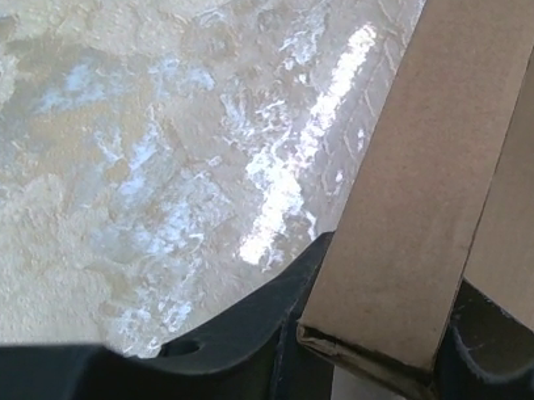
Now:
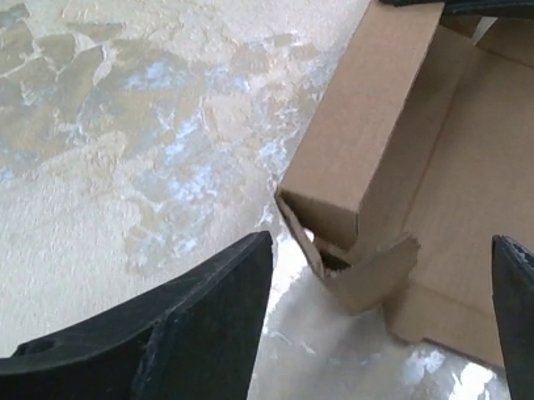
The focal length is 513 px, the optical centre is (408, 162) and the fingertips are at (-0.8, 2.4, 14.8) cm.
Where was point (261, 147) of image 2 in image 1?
[248, 162]
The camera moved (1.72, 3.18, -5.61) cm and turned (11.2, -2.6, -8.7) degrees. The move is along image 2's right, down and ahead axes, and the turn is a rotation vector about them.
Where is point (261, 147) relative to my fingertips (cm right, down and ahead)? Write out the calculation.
Match in image 1: (248, 162)
Lens distortion: small
With the camera's turn undone = (248, 162) rotated by (-11.2, 2.6, 8.7) degrees = (265, 240)
Parallax in y = 240 - 147 = 93 px
Pixels from centre = 240 - 162 = 78 px
Depth = (focal length * move down - pixels from centre * move ahead) / parallax = (513 * 3.18 - 78 * (-5.61)) / 93 = (1631.34 - (-437.58)) / 93 = 2068.92 / 93 = 22.2 cm
Right of the camera = (x - centre x) * depth / focal length = (261 - 408) * 22.2 / 513 = -6.4 cm
Down from the camera = (y - centre y) * depth / focal length = (147 - 162) * 22.2 / 513 = -0.6 cm
From the fingertips = (right, down, depth) - fingertips = (-6.4, -0.6, 22.2) - (-0.8, 2.4, 14.8) = (-5.6, -3.0, 7.4) cm
Between the fingers? no
